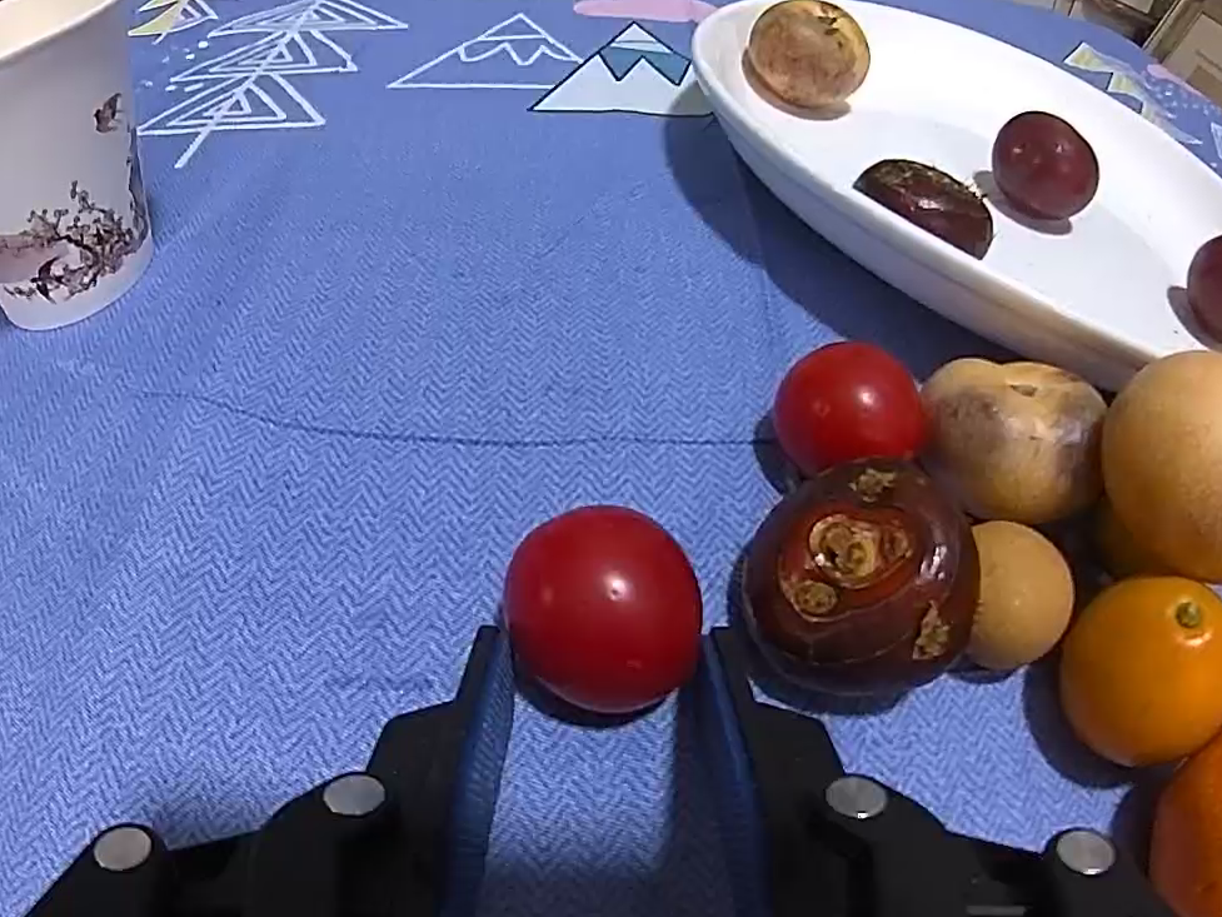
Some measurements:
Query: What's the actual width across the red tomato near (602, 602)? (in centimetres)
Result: Close to 2.9 centimetres.
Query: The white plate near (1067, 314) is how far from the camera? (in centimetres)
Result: It's roughly 14.5 centimetres from the lens.
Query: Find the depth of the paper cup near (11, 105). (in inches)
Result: It's 4.8 inches away.
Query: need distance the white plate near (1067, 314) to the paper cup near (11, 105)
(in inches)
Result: Best guess: 9.5 inches.
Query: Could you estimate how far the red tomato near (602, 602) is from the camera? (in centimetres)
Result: Approximately 10.9 centimetres.
